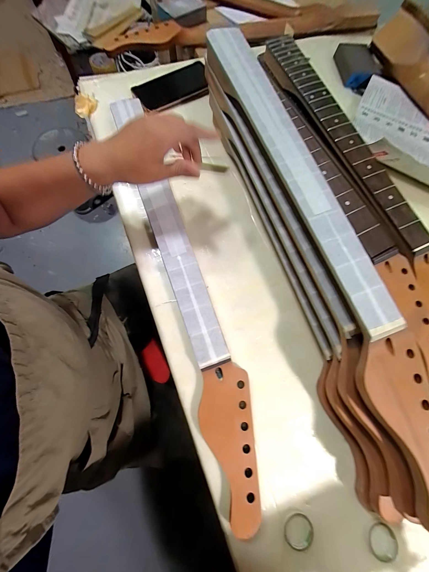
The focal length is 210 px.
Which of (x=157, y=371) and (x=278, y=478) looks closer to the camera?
(x=278, y=478)

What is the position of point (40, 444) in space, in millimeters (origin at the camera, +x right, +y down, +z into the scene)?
(-142, 130, 173)

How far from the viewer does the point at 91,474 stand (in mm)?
368

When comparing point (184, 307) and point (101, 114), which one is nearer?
point (184, 307)

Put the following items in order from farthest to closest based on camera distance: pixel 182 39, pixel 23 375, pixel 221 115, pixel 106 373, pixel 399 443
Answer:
pixel 182 39 → pixel 106 373 → pixel 221 115 → pixel 399 443 → pixel 23 375

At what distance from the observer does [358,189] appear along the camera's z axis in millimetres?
328

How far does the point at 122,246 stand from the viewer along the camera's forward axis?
117.0 centimetres

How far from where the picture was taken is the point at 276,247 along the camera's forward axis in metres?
0.324

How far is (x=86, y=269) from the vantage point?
3.663 feet

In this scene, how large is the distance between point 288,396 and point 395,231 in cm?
28.6

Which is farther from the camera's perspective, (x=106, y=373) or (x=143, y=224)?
(x=106, y=373)

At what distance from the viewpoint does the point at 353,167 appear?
340mm

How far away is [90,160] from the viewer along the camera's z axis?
0.812ft

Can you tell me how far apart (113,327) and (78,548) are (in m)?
0.947

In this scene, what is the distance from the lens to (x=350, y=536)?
0.251 m

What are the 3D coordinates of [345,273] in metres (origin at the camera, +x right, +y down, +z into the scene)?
(0.141, -0.014, 0.227)

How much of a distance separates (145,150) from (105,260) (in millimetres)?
1032

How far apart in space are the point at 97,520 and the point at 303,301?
116.5cm

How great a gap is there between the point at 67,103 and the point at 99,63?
0.894 m

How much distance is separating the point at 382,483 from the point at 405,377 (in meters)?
0.128

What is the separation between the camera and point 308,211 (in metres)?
0.247

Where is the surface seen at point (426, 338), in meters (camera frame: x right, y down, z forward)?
(0.283, 0.070, 0.282)

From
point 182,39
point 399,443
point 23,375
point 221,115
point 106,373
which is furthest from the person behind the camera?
point 182,39
